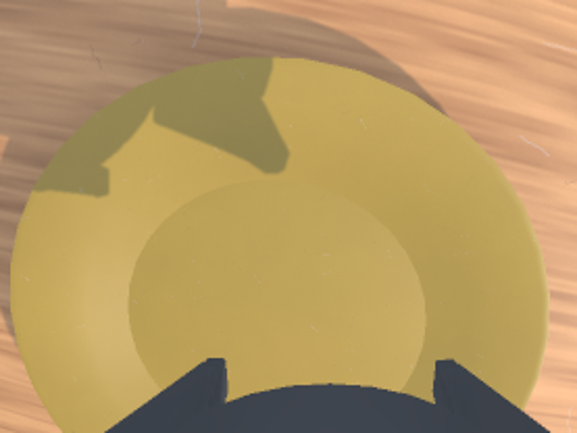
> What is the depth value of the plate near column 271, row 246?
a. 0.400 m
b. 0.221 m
b
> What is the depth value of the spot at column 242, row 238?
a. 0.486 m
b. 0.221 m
b
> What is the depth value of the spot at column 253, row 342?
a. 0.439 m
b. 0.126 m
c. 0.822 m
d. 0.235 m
d
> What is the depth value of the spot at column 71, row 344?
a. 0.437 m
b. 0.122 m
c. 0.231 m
c
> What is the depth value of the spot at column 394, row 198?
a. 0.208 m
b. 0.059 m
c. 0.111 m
a
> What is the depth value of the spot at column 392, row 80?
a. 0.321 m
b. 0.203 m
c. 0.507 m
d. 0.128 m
b
